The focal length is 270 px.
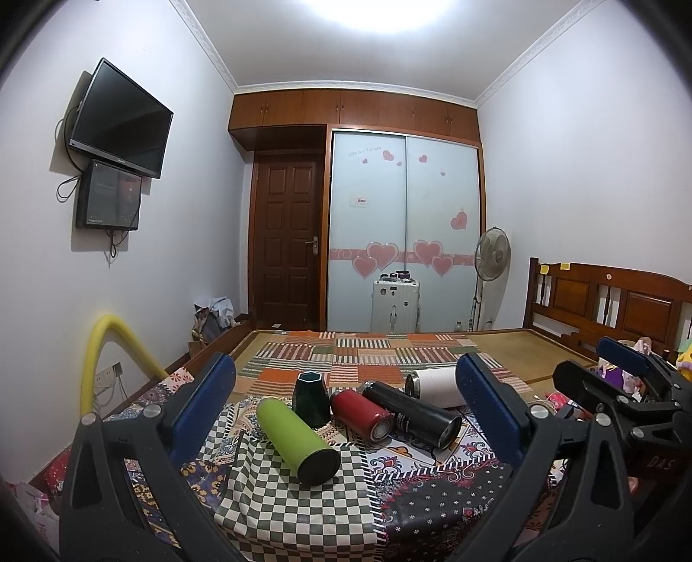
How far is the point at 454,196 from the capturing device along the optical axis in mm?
2299

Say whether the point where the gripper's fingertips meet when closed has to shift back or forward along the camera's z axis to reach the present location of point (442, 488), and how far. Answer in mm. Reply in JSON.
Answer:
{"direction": "forward", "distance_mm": 120}

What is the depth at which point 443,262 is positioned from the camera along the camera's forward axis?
2.362 metres

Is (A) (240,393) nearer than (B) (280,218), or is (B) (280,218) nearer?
(A) (240,393)

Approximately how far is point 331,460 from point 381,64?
2.592m

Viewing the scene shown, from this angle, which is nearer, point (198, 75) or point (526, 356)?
point (526, 356)

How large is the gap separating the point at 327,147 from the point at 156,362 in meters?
2.188

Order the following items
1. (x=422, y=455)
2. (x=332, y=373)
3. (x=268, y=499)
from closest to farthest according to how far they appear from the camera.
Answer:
(x=268, y=499) < (x=422, y=455) < (x=332, y=373)

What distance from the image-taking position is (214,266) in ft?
7.281

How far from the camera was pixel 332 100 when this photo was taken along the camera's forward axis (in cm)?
215.0

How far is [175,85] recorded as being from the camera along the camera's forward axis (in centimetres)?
112.5

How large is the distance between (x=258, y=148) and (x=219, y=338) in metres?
2.447

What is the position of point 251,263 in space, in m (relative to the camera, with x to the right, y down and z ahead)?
(-1.089, -0.175, 2.909)

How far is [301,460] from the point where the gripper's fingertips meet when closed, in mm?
231

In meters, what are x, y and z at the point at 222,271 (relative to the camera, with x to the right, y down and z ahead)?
(-1.210, -0.069, 2.406)

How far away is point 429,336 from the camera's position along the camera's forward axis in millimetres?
1535

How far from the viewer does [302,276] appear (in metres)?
2.931

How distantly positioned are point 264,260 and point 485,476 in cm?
292.8

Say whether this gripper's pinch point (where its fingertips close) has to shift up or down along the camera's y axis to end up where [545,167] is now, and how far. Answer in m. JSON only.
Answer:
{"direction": "up", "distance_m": 0.809}

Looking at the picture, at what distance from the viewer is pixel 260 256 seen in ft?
9.546

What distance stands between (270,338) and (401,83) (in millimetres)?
2527

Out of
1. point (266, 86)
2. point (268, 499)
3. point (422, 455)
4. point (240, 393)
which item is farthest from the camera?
point (266, 86)

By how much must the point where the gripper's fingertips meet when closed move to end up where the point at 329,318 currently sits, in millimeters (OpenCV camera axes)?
(-154, 335, 2281)

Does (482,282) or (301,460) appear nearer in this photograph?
(301,460)

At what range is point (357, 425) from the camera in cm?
37.2

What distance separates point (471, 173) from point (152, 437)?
278.9 centimetres

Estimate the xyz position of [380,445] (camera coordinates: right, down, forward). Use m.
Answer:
(0.055, 0.268, 0.363)
